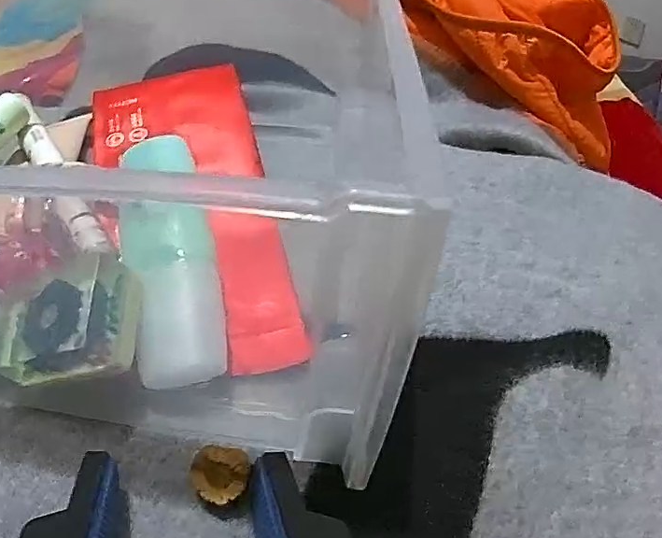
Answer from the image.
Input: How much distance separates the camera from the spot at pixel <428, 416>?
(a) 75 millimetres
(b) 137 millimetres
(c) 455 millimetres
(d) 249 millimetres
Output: b
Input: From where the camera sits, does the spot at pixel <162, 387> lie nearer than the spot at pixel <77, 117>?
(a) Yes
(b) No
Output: a
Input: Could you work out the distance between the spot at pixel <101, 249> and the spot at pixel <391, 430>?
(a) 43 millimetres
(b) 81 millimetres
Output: b
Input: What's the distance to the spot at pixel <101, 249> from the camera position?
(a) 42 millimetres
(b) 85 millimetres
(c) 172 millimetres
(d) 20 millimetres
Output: b
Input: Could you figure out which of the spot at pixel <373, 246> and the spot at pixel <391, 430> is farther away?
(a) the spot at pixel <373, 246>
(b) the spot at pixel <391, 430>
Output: b
